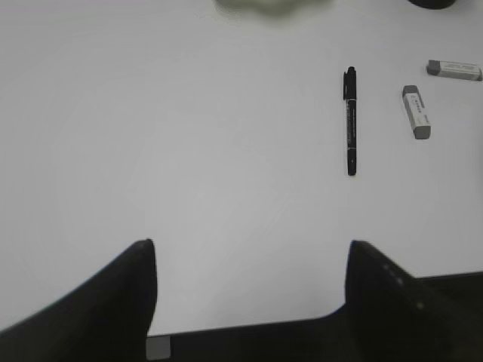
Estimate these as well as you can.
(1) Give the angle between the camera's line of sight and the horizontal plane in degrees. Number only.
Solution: 64
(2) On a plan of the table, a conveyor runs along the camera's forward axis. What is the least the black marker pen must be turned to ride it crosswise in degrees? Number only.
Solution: 83
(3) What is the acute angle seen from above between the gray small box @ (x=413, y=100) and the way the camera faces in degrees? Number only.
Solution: 4
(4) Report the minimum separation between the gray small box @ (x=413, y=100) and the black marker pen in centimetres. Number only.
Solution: 5.1
